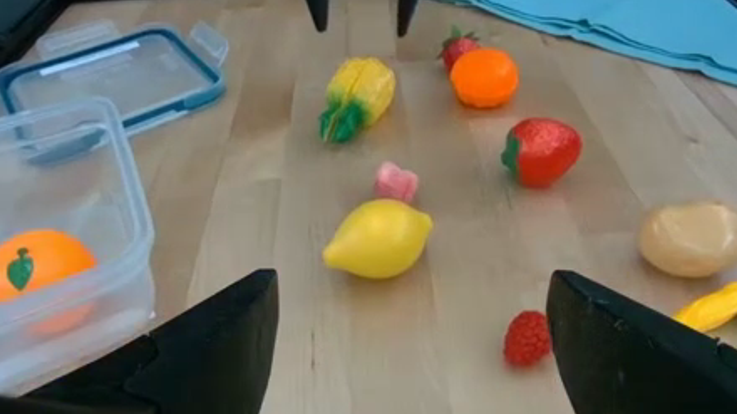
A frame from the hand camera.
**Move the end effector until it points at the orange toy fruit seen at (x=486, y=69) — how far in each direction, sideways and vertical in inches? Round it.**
Right: 3 inches and up: 0 inches.

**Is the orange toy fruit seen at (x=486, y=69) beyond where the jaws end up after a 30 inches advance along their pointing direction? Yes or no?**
No.

